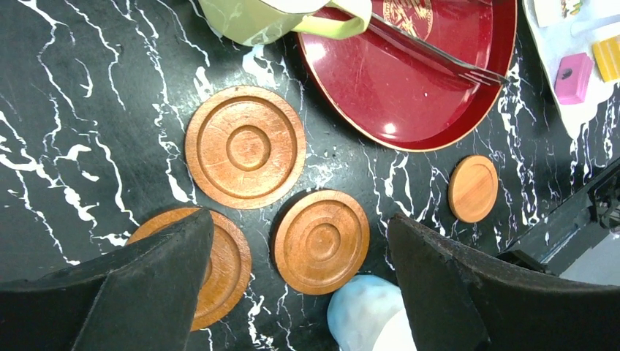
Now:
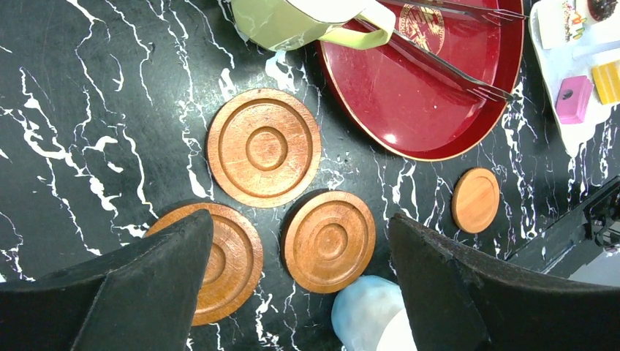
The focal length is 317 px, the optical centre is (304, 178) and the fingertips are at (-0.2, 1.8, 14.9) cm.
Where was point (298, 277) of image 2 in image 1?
[290, 280]
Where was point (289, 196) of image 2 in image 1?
[275, 195]
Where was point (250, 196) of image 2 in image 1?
[234, 198]
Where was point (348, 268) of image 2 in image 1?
[343, 268]
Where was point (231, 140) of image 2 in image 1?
[210, 141]
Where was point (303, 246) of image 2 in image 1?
[294, 249]
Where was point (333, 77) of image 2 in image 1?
[314, 69]
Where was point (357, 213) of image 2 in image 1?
[348, 211]
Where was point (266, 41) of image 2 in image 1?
[238, 35]
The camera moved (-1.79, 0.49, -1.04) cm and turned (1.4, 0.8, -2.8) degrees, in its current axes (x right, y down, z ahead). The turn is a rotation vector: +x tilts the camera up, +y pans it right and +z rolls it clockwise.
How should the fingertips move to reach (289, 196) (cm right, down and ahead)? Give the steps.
Same point in image 1: (275, 195)
Lens distortion: small
Without the rotation = (275, 195) rotated by (-1.4, -0.8, 2.8) degrees = (269, 201)
Shift in x = 269 - 289 = -20 px
Pixels from centre = 269 - 304 = -35 px
Depth = (focal length * move right - pixels from centre * move ahead) / shift = (317 * (-1.79) - (-35) * (-1.04)) / (-20) = (-567.43 - 36.4) / (-20) = -603.83 / (-20) = 30.2 cm
Right of the camera = (x - centre x) * depth / focal length = (289 - 304) * 30.2 / 317 = -1.4 cm
Down from the camera = (y - centre y) * depth / focal length = (196 - 178) * 30.2 / 317 = 1.7 cm
From the fingertips = (right, down, depth) - fingertips = (-1.4, 1.7, 30.2) - (-0.2, 1.8, 14.9) = (-1.2, -0.1, 15.3) cm
Would closing now pinch that exact spot? no
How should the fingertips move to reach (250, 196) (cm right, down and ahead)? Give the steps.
Same point in image 1: (234, 198)
Lens distortion: small
Without the rotation = (234, 198) rotated by (-1.4, -0.8, 2.8) degrees = (228, 202)
Shift in x = 228 - 250 = -22 px
Pixels from centre = 228 - 304 = -76 px
Depth = (focal length * move right - pixels from centre * move ahead) / shift = (317 * (-1.79) - (-76) * (-1.04)) / (-22) = (-567.43 - 79.04) / (-22) = -646.47 / (-22) = 29.4 cm
Right of the camera = (x - centre x) * depth / focal length = (250 - 304) * 29.4 / 317 = -5.0 cm
Down from the camera = (y - centre y) * depth / focal length = (196 - 178) * 29.4 / 317 = 1.7 cm
From the fingertips = (right, down, depth) - fingertips = (-5.0, 1.7, 29.4) - (-0.2, 1.8, 14.9) = (-4.8, -0.1, 14.5) cm
Would closing now pinch that exact spot? no
